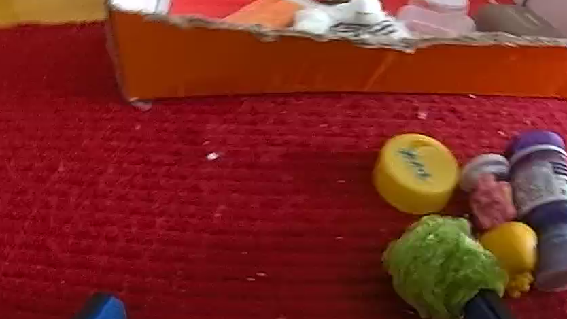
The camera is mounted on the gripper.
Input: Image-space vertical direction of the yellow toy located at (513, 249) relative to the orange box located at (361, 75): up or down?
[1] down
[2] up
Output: [1]
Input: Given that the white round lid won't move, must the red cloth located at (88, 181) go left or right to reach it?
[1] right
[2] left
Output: [1]
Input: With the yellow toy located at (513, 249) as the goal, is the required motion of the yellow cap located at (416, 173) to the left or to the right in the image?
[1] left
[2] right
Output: [2]
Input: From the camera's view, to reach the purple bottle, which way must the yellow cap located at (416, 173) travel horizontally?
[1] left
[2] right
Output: [2]
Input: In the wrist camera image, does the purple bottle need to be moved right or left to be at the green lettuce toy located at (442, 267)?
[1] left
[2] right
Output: [1]
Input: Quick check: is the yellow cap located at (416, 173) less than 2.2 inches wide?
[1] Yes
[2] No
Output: [1]
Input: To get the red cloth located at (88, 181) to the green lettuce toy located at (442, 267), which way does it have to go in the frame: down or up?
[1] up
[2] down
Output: [2]
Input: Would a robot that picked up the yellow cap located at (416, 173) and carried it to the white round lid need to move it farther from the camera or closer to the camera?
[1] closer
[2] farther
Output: [2]
